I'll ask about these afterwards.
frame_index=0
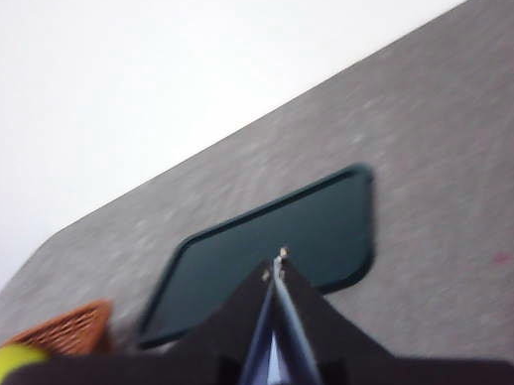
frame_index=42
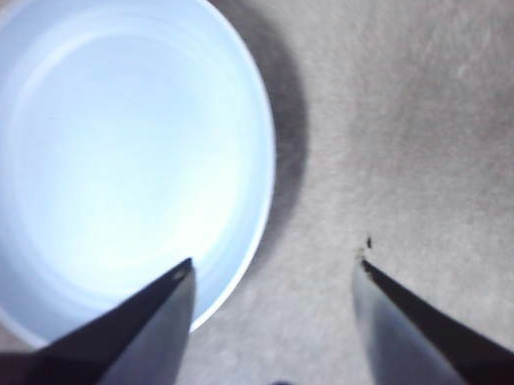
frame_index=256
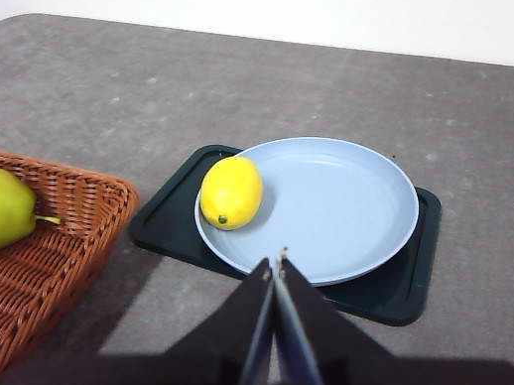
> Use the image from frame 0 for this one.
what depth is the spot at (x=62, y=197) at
The camera is separated from the spot at (x=62, y=197) by 1043 mm.
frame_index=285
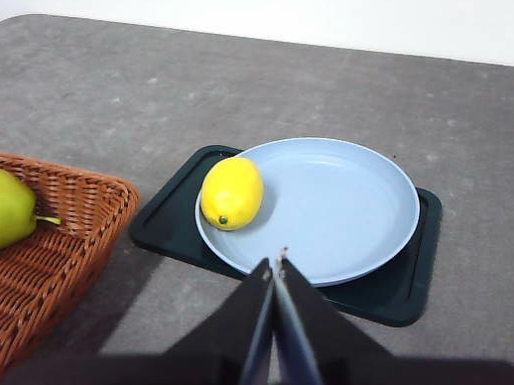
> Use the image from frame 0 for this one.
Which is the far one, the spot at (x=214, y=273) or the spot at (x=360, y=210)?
Out of the spot at (x=214, y=273) and the spot at (x=360, y=210), the one further from the camera is the spot at (x=214, y=273).
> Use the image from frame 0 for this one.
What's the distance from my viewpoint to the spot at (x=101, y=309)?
In camera coordinates, the spot at (x=101, y=309) has a depth of 420 mm.
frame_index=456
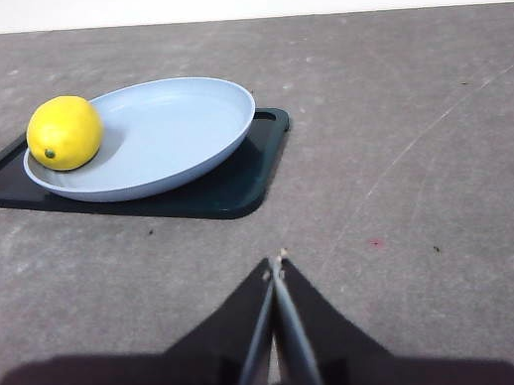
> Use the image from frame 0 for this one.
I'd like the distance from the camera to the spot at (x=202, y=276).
Measured from the camera, the spot at (x=202, y=276) is 470 mm away.
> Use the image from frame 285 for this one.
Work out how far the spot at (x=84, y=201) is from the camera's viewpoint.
From the lens, the spot at (x=84, y=201) is about 399 mm away.
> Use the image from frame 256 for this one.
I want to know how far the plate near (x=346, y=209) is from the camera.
The camera sees the plate near (x=346, y=209) at a depth of 417 mm.
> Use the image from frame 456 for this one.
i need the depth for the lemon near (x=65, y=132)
The lemon near (x=65, y=132) is at a depth of 366 mm.
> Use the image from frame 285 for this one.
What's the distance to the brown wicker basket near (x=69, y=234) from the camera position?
The range from the camera to the brown wicker basket near (x=69, y=234) is 413 mm.
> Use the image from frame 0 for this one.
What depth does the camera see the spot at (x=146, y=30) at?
The camera is separated from the spot at (x=146, y=30) by 787 mm.
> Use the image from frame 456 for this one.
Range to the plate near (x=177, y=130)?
Along the camera's viewing axis, the plate near (x=177, y=130) is 425 mm out.
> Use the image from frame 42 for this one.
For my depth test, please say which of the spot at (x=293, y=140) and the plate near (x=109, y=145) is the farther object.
Out of the spot at (x=293, y=140) and the plate near (x=109, y=145), the one further from the camera is the plate near (x=109, y=145).
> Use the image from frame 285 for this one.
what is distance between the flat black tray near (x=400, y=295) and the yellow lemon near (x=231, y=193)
The yellow lemon near (x=231, y=193) lies at a distance from the flat black tray near (x=400, y=295) of about 158 mm.
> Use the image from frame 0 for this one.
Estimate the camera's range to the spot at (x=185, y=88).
The depth of the spot at (x=185, y=88) is 833 mm.
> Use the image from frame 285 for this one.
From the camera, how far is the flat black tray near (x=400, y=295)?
The flat black tray near (x=400, y=295) sits 348 mm from the camera.
